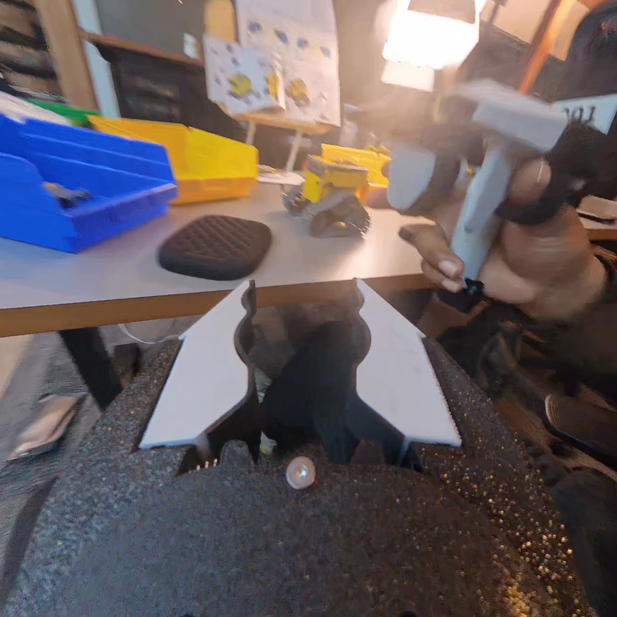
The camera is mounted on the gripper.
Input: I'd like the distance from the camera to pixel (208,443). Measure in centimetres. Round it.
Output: 6 centimetres
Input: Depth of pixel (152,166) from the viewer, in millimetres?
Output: 424 millimetres
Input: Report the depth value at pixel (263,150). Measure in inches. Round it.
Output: 60 inches
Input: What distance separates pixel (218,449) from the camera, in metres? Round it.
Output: 0.07 metres
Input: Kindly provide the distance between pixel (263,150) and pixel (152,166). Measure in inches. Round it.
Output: 51 inches
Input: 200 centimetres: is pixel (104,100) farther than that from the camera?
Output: yes
